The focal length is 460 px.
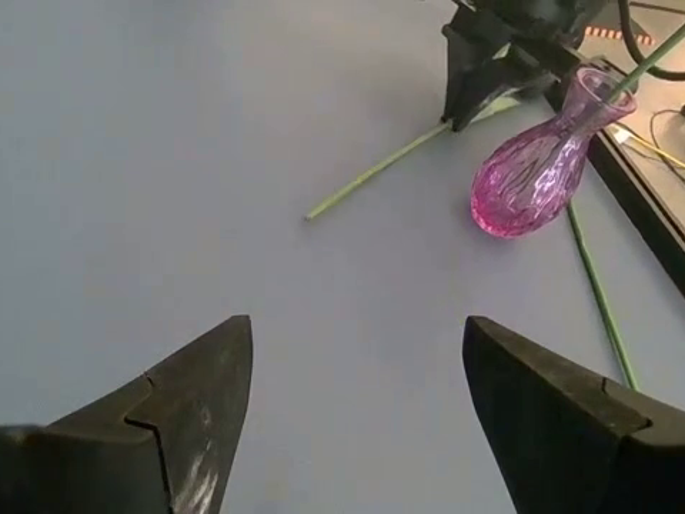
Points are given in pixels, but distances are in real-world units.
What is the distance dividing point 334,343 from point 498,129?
0.270 metres

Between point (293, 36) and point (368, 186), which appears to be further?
point (293, 36)

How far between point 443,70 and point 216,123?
23.9cm

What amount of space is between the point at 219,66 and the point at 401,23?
0.216 m

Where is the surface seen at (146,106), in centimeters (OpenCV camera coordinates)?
(-13.2, -10.1, 30.2)

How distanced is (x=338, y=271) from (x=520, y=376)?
0.634 ft

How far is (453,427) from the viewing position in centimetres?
23.7

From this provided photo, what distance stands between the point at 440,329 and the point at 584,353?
0.098 metres

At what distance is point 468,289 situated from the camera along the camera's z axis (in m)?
0.294

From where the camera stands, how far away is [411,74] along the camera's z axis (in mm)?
419

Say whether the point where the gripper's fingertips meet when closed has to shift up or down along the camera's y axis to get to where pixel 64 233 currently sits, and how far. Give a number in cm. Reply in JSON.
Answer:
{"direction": "up", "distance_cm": 3.2}

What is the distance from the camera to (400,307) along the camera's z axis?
0.888 ft

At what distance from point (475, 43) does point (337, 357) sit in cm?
24.6

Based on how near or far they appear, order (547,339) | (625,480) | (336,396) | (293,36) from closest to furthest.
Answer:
1. (625,480)
2. (336,396)
3. (547,339)
4. (293,36)

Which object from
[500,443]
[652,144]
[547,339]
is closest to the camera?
[500,443]

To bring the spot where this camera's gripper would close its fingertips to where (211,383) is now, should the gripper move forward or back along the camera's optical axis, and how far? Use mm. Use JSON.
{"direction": "back", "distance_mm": 34}

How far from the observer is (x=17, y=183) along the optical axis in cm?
24.2

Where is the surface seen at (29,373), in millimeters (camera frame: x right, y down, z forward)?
(-138, 51, 192)

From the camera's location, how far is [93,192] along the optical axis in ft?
0.830

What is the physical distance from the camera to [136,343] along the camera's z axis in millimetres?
214

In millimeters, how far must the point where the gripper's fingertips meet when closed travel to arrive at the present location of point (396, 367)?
145

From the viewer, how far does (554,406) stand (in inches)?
2.86

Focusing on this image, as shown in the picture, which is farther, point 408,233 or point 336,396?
point 408,233

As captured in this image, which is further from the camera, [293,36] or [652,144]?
[652,144]

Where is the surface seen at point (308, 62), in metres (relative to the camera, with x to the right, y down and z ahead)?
(-0.029, -0.163, 0.385)

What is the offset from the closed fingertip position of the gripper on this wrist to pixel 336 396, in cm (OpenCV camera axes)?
(-0.8, 5.0, 11.9)

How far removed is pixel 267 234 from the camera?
27.2 cm
